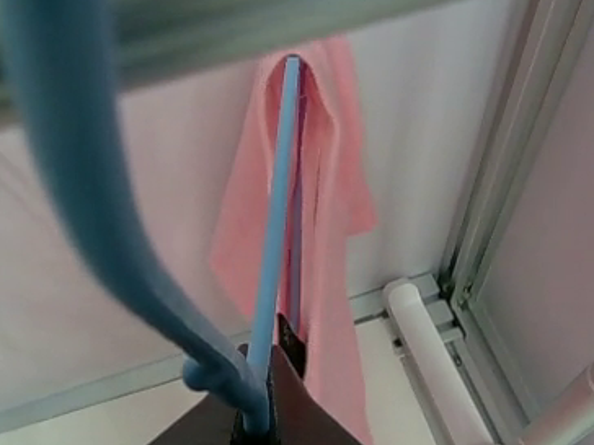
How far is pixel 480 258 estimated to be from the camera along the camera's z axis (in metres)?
0.559

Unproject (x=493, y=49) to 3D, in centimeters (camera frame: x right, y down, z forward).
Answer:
(11.6, -10.1, 39.2)

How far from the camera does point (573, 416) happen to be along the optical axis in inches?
12.43

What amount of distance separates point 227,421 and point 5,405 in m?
0.510

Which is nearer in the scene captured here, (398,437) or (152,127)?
(152,127)

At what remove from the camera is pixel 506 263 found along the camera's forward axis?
0.535 metres

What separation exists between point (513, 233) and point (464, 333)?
0.120 metres

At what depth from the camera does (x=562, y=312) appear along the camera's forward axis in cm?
47.3

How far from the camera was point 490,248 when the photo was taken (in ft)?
1.772

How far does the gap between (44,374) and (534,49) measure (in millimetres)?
429

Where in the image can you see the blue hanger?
(74, 162)

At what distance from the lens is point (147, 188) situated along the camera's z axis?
1.264 ft

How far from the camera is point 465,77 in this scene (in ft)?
1.325

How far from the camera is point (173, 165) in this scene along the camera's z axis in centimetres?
37.7

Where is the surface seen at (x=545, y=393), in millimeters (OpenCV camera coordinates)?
(205, 142, 524)

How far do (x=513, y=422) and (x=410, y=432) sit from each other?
0.090 m

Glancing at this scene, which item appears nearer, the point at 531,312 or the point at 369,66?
the point at 369,66

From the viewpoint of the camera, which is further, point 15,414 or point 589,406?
point 15,414
